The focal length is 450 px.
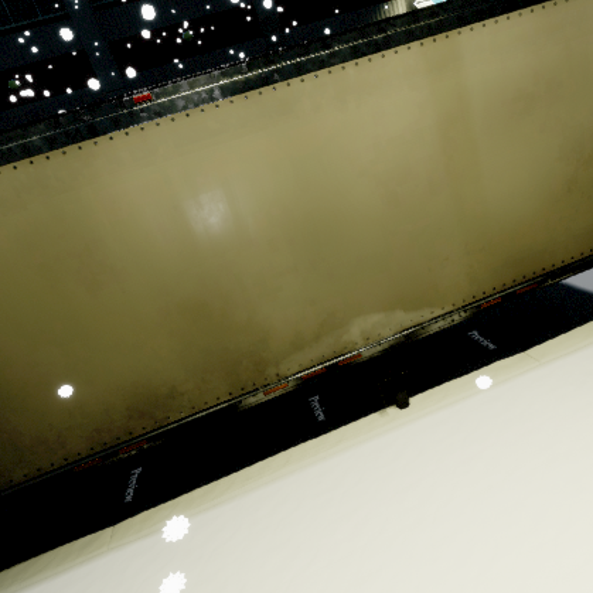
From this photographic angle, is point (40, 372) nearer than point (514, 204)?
Yes

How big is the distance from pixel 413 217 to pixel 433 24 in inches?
62.9

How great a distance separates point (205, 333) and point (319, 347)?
1.08m

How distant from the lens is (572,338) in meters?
5.11

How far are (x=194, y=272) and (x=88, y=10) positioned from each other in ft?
74.3

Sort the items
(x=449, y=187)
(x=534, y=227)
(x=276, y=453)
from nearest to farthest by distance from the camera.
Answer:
(x=449, y=187) → (x=534, y=227) → (x=276, y=453)

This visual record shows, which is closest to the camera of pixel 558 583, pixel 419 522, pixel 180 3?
pixel 558 583

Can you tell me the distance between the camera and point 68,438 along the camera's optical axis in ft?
13.9

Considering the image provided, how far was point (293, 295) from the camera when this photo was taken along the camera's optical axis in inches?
166

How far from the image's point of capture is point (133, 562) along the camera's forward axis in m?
4.33

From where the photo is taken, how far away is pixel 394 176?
4081 mm

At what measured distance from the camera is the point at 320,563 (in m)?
3.59

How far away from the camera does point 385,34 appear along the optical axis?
12.3ft

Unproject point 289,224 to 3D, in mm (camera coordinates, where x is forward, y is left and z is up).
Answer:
(4045, 48, 636)

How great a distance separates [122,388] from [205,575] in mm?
1772

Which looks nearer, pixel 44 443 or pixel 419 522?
pixel 419 522

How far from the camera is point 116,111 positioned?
3.63 metres

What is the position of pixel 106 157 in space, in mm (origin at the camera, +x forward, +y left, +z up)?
(3672, 1448, 1068)

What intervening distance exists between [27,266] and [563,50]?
5019mm

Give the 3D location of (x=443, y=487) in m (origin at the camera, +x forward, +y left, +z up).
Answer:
(3.84, -1.30, -1.68)

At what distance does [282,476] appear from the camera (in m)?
4.72

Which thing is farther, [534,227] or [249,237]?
[534,227]

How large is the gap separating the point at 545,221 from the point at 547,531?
292cm
